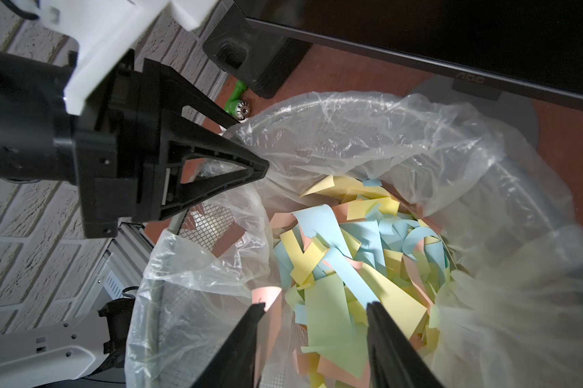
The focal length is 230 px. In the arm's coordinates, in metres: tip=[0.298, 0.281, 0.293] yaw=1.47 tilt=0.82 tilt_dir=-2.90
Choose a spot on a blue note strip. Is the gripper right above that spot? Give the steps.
Blue note strip: at (344, 270)
Going straight down, the gripper lands at: (369, 286)
Offset right in the image ≈ -0.023 m
Offset up in the image ≈ 0.014 m
Image right, in the arm's axes = (cos(yaw), sin(yaw)) = (cos(1.47), sin(1.47)) = (0.101, 0.995)
Image up, in the arm's axes = (-sin(yaw), cos(yaw)) = (-0.995, 0.101)
Move = offset right * image right + offset up * image up = -0.023 * (0.101, 0.995) + 0.014 * (-0.995, 0.101) = (-0.016, -0.021) m
Target = tip + move = (0.298, 0.281) + (-0.016, -0.021) = (0.282, 0.260) m
Length of the move = sqrt((-0.016)^2 + (-0.021)^2) = 0.026 m
Lined up (within 0.02 m)? 0.026 >= 0.02, so no
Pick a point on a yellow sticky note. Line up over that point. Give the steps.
Yellow sticky note: at (406, 311)
Going straight down, the gripper lands at: (369, 286)
Offset right in the image ≈ 0.032 m
Offset up in the image ≈ -0.020 m
Image right, in the arm's axes = (cos(yaw), sin(yaw)) = (cos(1.47), sin(1.47)) = (0.101, 0.995)
Image up, in the arm's axes = (-sin(yaw), cos(yaw)) = (-0.995, 0.101)
Move = offset right * image right + offset up * image up = 0.032 * (0.101, 0.995) + (-0.020) * (-0.995, 0.101) = (0.023, 0.030) m
Target = tip + move = (0.298, 0.281) + (0.023, 0.030) = (0.321, 0.311) m
Length of the move = sqrt(0.023^2 + 0.030^2) = 0.038 m
Already lined up (within 0.02 m)? 0.038 >= 0.02, so no
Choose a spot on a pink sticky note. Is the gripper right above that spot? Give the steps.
Pink sticky note: at (328, 369)
Going straight down, the gripper lands at: (369, 286)
Offset right in the image ≈ -0.043 m
Offset up in the image ≈ -0.073 m
Image right, in the arm's axes = (cos(yaw), sin(yaw)) = (cos(1.47), sin(1.47)) = (0.101, 0.995)
Image up, in the arm's axes = (-sin(yaw), cos(yaw)) = (-0.995, 0.101)
Move = offset right * image right + offset up * image up = -0.043 * (0.101, 0.995) + (-0.073) * (-0.995, 0.101) = (0.068, -0.050) m
Target = tip + move = (0.298, 0.281) + (0.068, -0.050) = (0.366, 0.231) m
Length of the move = sqrt(0.068^2 + (-0.050)^2) = 0.084 m
Lined up (within 0.02 m)? 0.084 >= 0.02, so no
